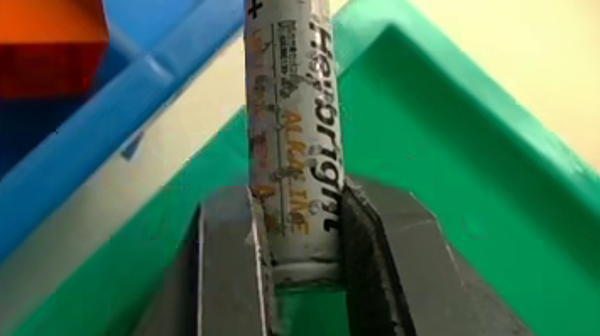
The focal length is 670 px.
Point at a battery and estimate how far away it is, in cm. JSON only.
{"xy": [291, 142], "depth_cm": 9.5}
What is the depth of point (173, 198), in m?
0.124
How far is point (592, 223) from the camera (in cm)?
15.6
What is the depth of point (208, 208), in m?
0.086
